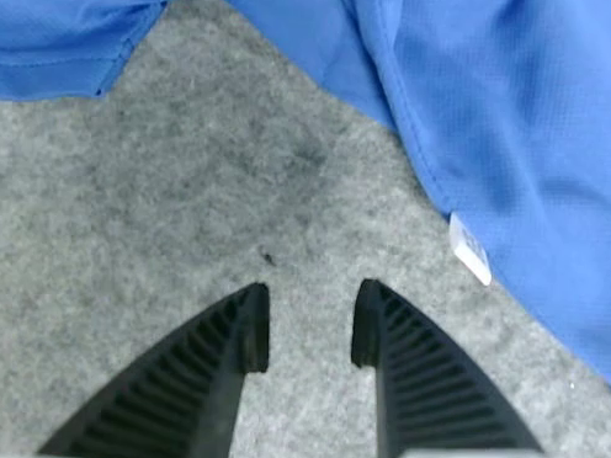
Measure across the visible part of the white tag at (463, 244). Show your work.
Physical span ≈ 2.1 cm
Endpoints: (448, 224), (491, 280)
Span in pixels = sqrt((491 - 448)^2 + (280 - 224)^2) = 71 px
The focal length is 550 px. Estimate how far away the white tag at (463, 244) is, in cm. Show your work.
Distance from the camera = focal length * physical span / span in pixels = 550 * 2.1 / 71 = 16.3 cm
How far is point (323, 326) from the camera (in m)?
0.166
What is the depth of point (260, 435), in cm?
16.1
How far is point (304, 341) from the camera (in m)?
0.165
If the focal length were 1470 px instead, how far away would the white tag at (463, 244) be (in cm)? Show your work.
Distance from the camera = focal length * physical span / span in pixels = 1470 * 2.1 / 71 = 43.5 cm
